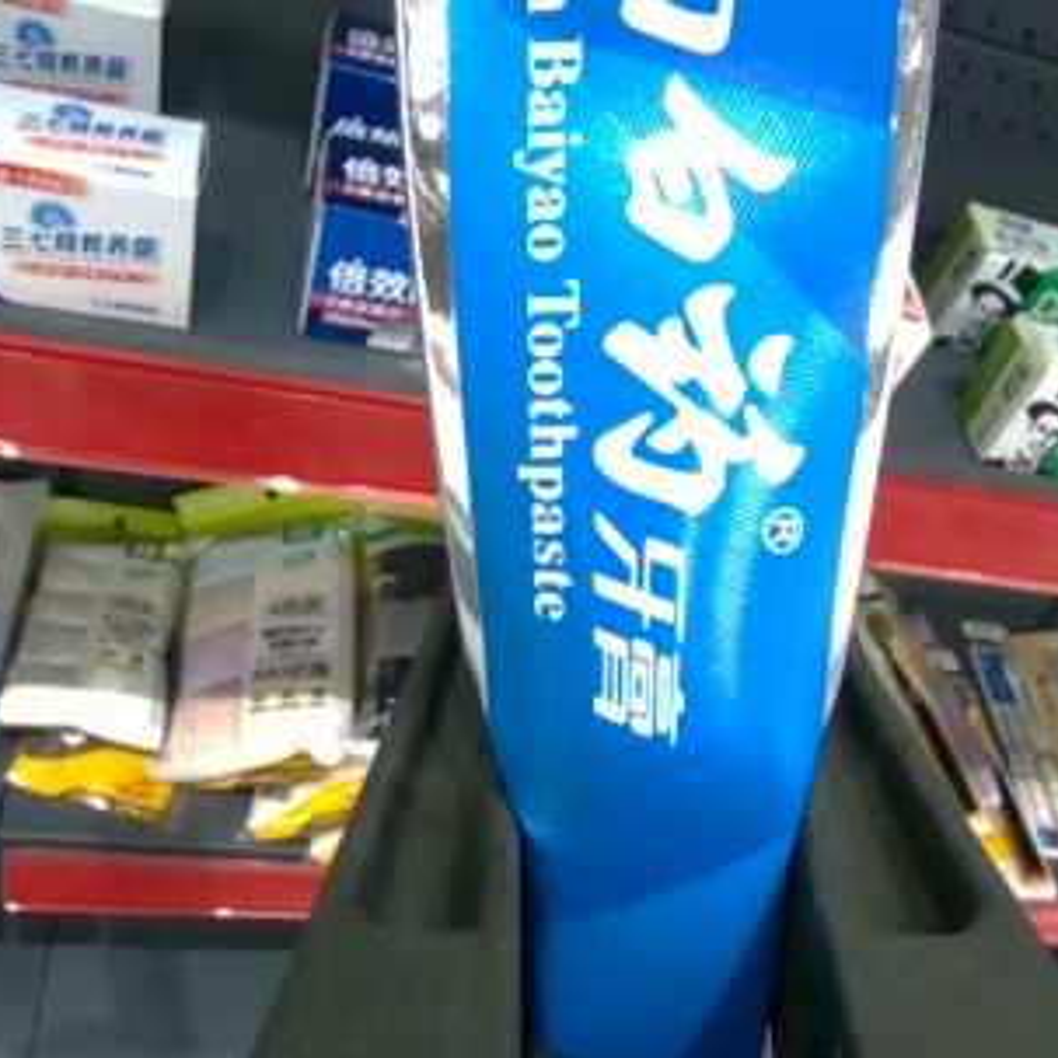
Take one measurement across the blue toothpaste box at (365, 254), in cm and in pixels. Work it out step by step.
True size ≈ 6.6 cm
Endpoints: (358, 344), (374, 146)
Size in pixels = √((374 - 358)² + (344 - 146)²) = 199 px
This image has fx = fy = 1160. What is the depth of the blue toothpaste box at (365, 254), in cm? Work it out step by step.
Depth = focal length · true size / size in pixels = 1160 · 6.6 / 199 = 38.5 cm
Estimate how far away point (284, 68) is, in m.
0.51
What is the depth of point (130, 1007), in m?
1.05
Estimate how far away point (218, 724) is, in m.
0.72
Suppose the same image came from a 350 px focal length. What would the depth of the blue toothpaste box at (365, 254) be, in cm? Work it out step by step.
Depth = focal length · true size / size in pixels = 350 · 6.6 / 199 = 11.6 cm
